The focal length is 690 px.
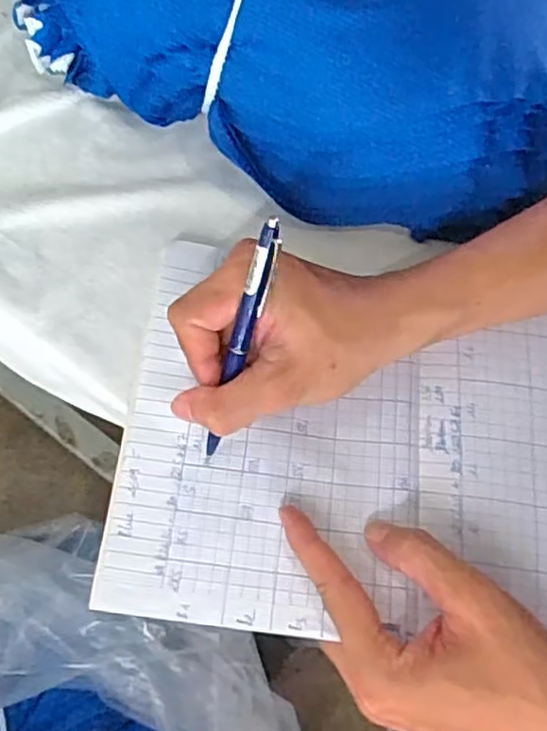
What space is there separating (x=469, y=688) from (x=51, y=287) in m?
0.297

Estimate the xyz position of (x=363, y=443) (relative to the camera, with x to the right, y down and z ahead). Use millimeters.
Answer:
(47, 40, 377)

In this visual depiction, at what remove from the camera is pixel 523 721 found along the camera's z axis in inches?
11.83

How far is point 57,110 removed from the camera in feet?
1.488

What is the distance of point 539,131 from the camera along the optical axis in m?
0.384

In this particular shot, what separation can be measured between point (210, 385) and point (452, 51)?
0.216 m

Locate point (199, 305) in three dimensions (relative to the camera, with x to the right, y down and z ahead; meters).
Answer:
(-0.035, -0.029, 0.324)

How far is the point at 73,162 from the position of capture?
439mm

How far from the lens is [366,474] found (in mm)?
370

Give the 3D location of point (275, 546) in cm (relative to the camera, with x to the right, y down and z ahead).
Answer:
(0.0, 8.9, 35.5)

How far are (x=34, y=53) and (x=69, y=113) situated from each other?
0.043 metres

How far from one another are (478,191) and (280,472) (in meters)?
0.194

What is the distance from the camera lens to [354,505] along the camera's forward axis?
0.364 m

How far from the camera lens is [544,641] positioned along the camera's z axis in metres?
0.313

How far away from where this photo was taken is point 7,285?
40.2 cm

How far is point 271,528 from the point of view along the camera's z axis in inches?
14.12
